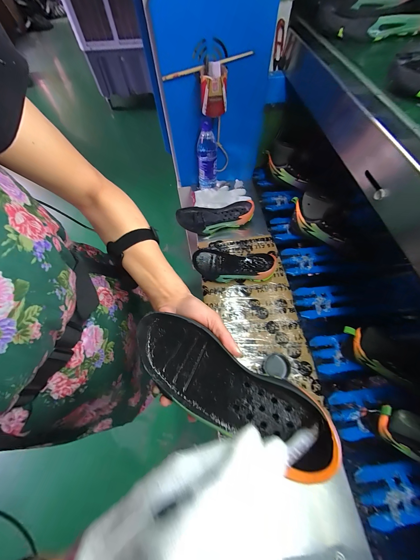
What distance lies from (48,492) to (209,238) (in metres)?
1.109

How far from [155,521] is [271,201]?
2.803 ft

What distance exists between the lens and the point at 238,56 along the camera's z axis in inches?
20.85

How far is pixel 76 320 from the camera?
11.61 inches

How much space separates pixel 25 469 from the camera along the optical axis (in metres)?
0.861

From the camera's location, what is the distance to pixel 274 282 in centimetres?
62.1

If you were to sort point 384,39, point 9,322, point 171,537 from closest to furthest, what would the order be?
1. point 171,537
2. point 9,322
3. point 384,39

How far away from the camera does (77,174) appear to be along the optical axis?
0.280m

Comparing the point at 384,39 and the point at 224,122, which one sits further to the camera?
the point at 224,122

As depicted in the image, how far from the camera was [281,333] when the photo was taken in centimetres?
55.1

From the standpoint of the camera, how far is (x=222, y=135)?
771 mm

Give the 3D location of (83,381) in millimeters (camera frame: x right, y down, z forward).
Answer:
(-177, 143, 306)

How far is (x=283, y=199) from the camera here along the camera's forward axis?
0.810 metres

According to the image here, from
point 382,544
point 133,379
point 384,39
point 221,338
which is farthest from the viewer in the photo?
point 382,544

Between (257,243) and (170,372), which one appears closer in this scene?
(170,372)

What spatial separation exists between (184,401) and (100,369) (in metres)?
0.157

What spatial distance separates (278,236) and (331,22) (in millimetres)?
489

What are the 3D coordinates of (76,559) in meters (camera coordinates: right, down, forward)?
(-0.092, 0.194, 0.151)

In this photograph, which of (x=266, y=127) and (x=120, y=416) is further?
(x=266, y=127)

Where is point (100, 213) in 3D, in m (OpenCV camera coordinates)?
(-0.165, -0.100, 0.328)

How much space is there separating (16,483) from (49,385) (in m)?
0.972

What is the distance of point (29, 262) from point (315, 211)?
26.63 inches

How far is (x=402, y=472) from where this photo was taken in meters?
0.449
